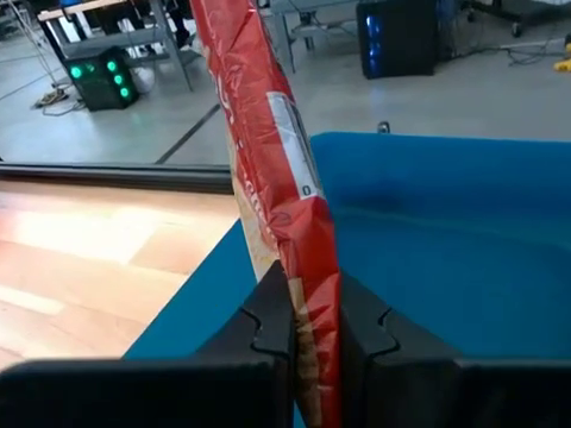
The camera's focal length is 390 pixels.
Could you estimate how far the popcorn bag seen at (275, 178) is from the camera?
A) 1.2 inches
B) 2.0 inches
C) 0.7 inches
D) 3.4 inches
-> D
Could you estimate how far the spot at pixel (142, 46) is from the camera?
A) 223.1 inches
B) 133.3 inches
-> B
Could you estimate how far the blue bin seen at (487, 251) is from the camera?
A) 96.2 inches
B) 9.6 inches
C) 44.7 inches
D) 20.7 inches
-> B
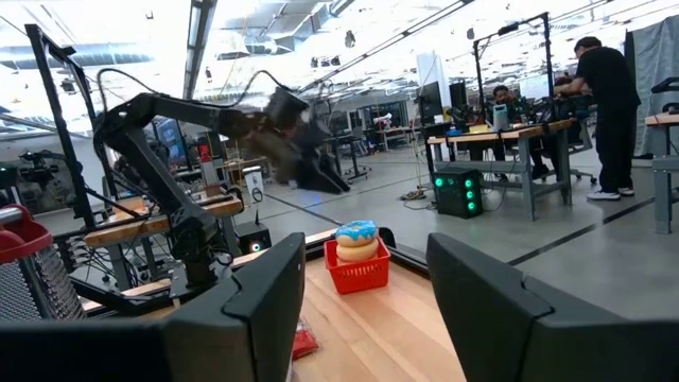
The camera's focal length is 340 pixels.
Could you estimate how far the blue-frosted doughnut seen at (354, 236) is from the camera?
A) 24.8 inches
B) 13.1 inches
-> A
Could you estimate how far the spot at pixel (313, 40) is from the camera?
A) 329.2 inches
B) 202.2 inches
-> B
Could you estimate how far the spot at pixel (387, 97) is from the camera?
A) 115.5 inches
B) 61.1 inches
C) 218.5 inches
-> C
